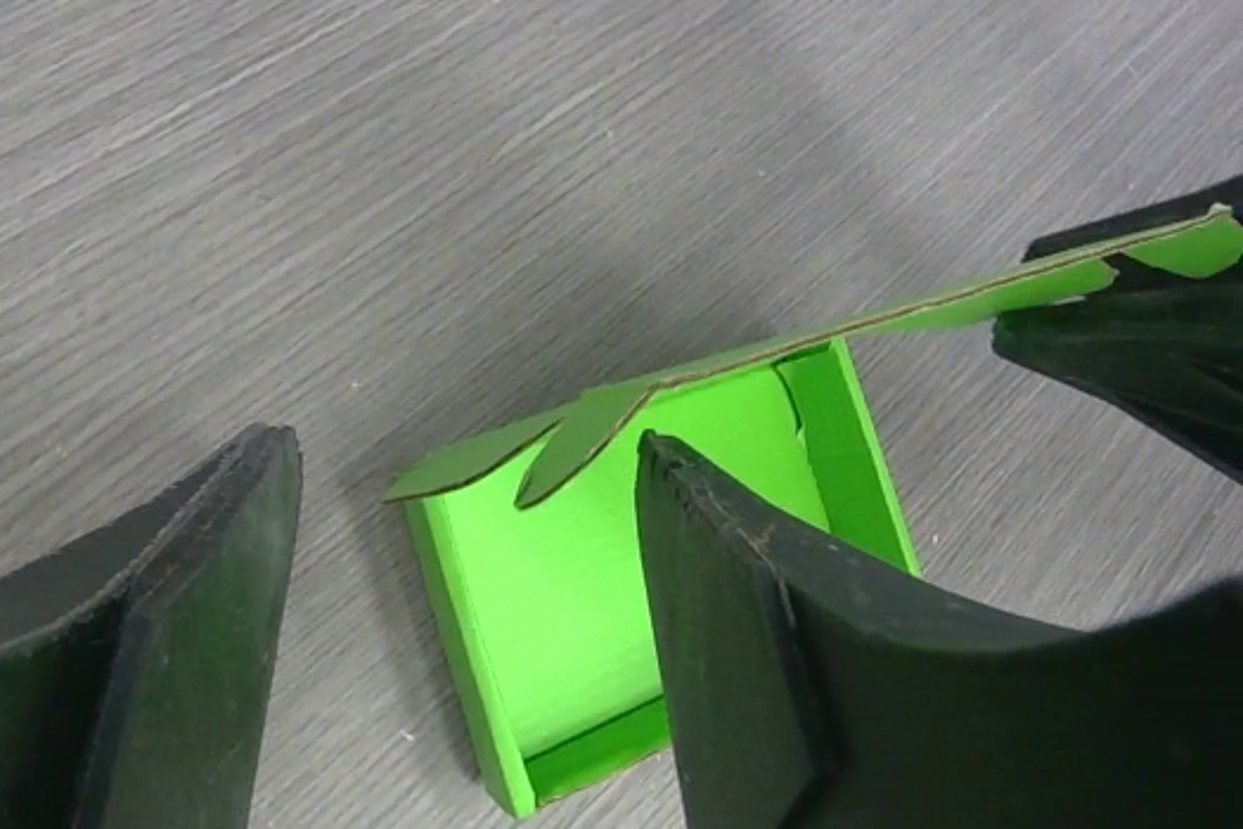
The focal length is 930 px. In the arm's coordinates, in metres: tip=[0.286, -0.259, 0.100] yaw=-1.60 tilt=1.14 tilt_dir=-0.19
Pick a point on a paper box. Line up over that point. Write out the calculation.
Paper box: at (550, 619)
Where the gripper would land: (352, 490)
Gap right in the image ≈ 0.052 m
Gap up in the image ≈ -0.031 m
Image right, in the arm's axes = (cos(yaw), sin(yaw)) = (cos(-1.60), sin(-1.60)) = (-0.029, -1.000)
Image up, in the arm's axes = (-sin(yaw), cos(yaw)) = (1.000, -0.029)
Move = gap right · image right + gap up · image up = 0.052 · (-0.029, -1.000) + (-0.031) · (1.000, -0.029) = (-0.033, -0.051) m
Goal = tip + move = (0.286, -0.259) + (-0.033, -0.051) = (0.253, -0.310) m
Length of the move = √((-0.033)² + (-0.051)²) = 0.061 m
Lined up before the move (within 0.02 m)? 0.061 ≥ 0.02, so no
